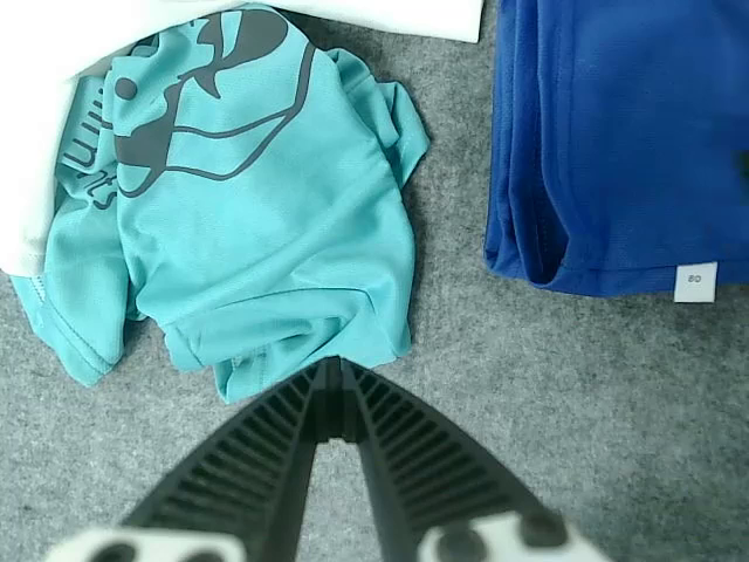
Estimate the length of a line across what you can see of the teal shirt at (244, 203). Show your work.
Real size ≈ 16.7 cm
Edges: (58, 186), (407, 218)
Apparent size = sqrt((407 - 58)^2 + (218 - 186)^2) = 350 px
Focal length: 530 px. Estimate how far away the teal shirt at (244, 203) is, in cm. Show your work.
Depth = focal length * real size / apparent size = 530 * 16.7 / 350 = 25.3 cm
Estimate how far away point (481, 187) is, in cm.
25.8
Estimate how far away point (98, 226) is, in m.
0.26
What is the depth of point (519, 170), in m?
0.23
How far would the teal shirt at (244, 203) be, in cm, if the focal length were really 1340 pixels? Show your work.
Depth = focal length * real size / apparent size = 1340 * 16.7 / 350 = 63.9 cm
